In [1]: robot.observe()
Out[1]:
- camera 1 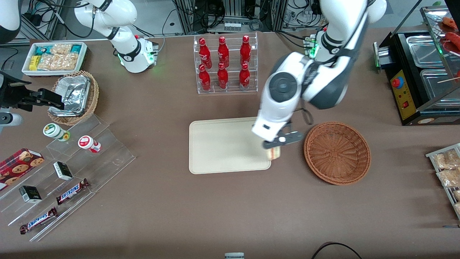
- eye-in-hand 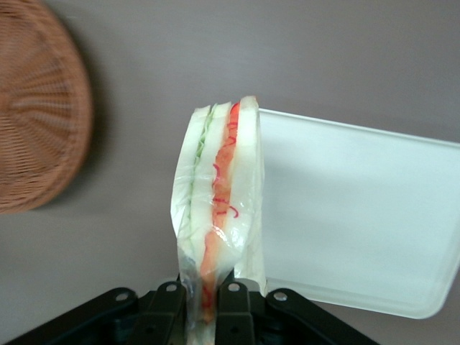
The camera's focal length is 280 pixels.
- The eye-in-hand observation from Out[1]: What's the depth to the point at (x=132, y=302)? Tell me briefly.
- It's roughly 10.7 cm from the lens.
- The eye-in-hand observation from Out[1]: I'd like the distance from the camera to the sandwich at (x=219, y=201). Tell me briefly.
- Maybe 13.7 cm.
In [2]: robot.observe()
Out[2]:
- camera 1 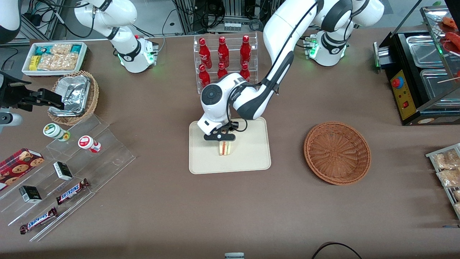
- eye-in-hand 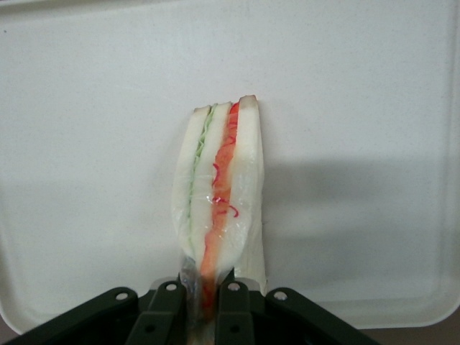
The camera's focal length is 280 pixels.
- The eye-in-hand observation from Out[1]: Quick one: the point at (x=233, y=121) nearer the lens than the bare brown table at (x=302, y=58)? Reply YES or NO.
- YES
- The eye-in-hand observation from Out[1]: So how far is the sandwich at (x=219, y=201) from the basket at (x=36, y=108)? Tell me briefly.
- Approximately 36.6 cm.
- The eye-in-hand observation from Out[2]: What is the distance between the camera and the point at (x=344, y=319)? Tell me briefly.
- Maybe 22.9 cm.
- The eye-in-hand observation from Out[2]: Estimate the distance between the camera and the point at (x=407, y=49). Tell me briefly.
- 18.7 cm, roughly.
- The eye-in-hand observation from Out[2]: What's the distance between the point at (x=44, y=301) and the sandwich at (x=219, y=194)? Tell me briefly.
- About 21.7 cm.
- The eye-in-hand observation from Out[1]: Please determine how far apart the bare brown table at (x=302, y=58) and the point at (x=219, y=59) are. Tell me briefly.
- ~10.6 cm
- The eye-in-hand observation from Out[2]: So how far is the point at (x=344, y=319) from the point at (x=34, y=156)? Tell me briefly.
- Around 28.3 cm, point to point.
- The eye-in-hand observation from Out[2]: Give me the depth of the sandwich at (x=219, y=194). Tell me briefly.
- I'd estimate 14.0 cm.
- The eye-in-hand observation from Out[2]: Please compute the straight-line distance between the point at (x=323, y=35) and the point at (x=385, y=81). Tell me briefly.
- Looks like 5.3 cm.
